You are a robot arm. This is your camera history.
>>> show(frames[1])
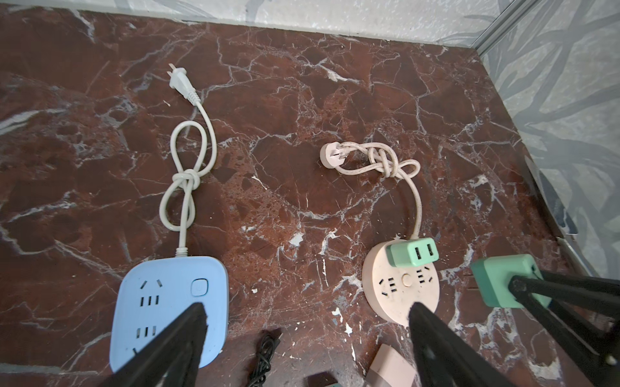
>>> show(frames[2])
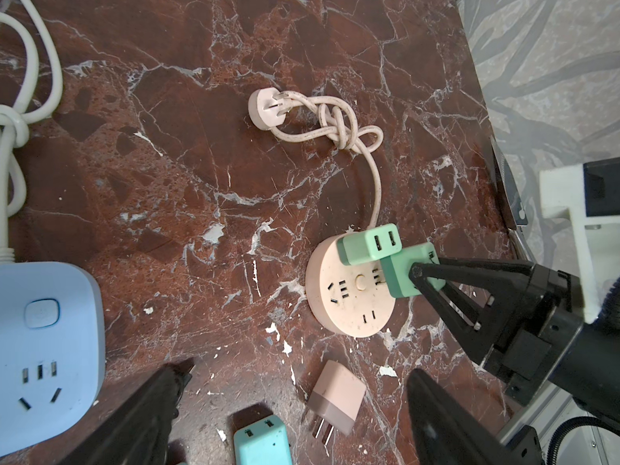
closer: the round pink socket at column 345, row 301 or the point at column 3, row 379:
The point at column 3, row 379.
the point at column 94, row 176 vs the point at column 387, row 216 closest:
The point at column 94, row 176.
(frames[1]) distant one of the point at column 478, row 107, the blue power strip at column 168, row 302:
The point at column 478, row 107.
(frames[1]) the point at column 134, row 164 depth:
273 millimetres.
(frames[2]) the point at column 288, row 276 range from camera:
270 millimetres.
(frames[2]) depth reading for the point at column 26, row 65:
187 millimetres.
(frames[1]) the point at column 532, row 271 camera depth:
194 millimetres.
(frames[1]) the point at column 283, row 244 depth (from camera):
288 millimetres.
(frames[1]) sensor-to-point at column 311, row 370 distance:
252 millimetres.
